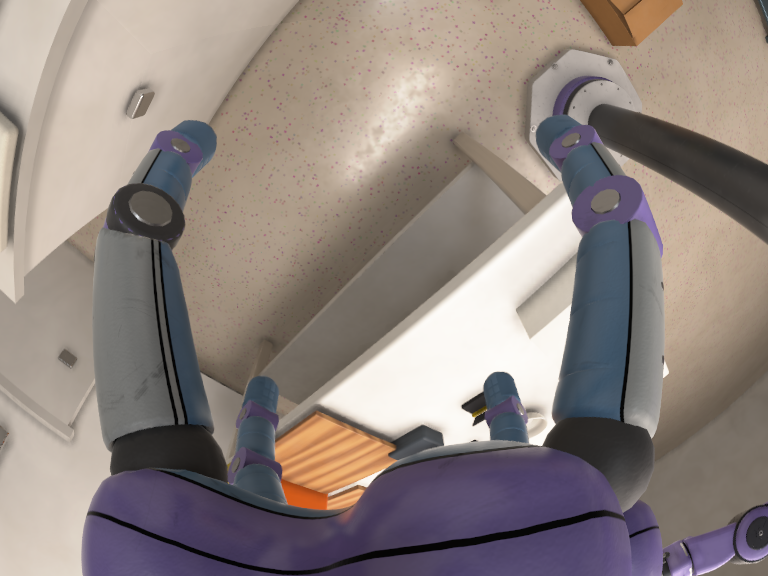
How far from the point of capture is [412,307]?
1208mm

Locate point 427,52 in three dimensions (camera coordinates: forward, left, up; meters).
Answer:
(0.933, -0.141, 0.762)

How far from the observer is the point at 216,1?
0.464 meters

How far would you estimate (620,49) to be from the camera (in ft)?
2.827

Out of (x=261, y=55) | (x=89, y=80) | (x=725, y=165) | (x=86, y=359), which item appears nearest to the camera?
(x=89, y=80)

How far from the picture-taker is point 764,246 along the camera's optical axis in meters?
1.337

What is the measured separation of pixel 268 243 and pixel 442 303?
3.121 feet

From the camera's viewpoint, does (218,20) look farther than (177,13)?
Yes

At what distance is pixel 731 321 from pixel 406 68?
9.633 feet

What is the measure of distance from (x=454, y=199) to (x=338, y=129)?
46.7 cm

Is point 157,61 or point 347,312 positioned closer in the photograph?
point 157,61

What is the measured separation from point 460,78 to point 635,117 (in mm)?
573

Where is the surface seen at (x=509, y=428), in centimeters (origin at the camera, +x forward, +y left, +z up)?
(16.8, -6.8, -7.6)

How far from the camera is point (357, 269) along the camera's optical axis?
1.406m

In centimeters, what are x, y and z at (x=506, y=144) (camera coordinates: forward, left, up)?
(111.5, -44.0, 51.5)

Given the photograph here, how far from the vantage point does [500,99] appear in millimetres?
1021

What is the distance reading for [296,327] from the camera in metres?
1.579

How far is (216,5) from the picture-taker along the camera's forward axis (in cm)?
47.7

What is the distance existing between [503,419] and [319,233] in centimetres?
120.9

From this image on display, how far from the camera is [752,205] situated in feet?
1.219

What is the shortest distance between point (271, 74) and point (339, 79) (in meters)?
0.232

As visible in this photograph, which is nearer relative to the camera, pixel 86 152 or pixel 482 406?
pixel 86 152

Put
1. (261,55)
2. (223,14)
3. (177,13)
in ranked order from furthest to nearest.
(261,55) → (223,14) → (177,13)
